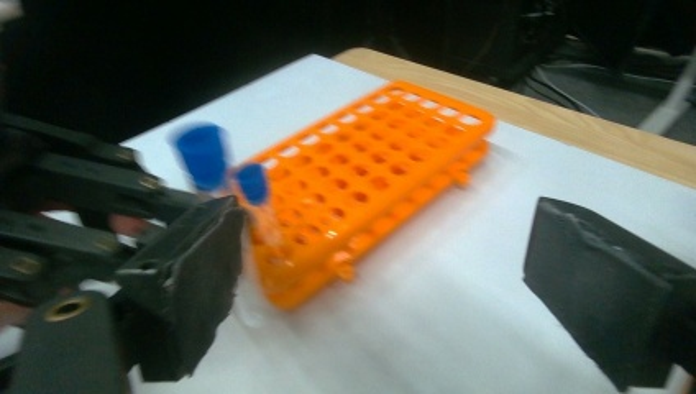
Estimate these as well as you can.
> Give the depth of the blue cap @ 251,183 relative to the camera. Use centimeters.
18.0 cm
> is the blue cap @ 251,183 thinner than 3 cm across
yes
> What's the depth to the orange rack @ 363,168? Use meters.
0.283 m
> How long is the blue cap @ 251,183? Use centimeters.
2.1 cm
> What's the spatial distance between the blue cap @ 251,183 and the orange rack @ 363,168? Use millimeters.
120 mm
